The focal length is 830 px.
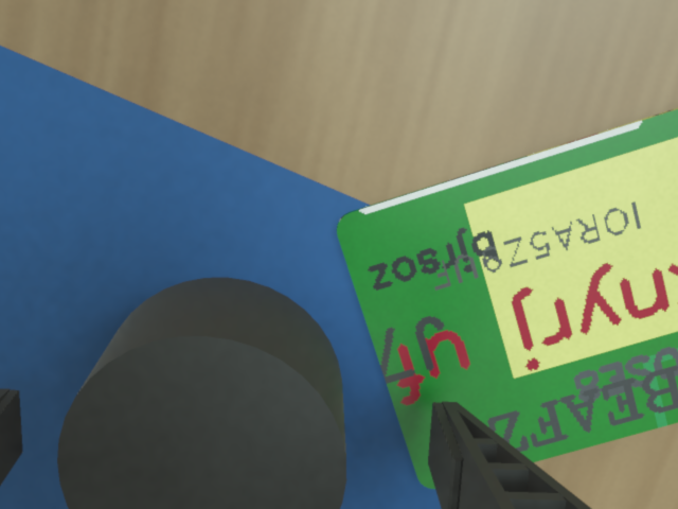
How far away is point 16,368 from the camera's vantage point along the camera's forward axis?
0.475 ft

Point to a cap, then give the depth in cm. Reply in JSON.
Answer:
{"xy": [209, 407], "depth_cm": 11.8}

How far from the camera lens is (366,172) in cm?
13.6

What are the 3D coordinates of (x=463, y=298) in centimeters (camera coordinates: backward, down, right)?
(-14.2, 0.7, 2.1)

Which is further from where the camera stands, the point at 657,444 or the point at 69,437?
the point at 657,444

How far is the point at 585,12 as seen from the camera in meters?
0.130

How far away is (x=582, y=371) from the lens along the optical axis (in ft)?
0.479

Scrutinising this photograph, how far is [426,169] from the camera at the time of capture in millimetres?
136

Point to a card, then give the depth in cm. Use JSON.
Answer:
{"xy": [571, 284], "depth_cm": 14.1}

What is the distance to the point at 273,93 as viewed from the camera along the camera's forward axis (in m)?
0.132

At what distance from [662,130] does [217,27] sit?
72 mm

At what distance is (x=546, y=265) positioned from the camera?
140mm

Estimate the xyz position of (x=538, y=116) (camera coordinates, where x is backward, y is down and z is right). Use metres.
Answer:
(-0.134, -0.022, 0.032)

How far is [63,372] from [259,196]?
4.7 cm

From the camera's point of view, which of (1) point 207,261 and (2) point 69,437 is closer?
(2) point 69,437

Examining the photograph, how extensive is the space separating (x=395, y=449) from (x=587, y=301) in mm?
42

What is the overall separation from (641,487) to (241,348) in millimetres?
84

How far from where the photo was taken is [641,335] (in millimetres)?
144
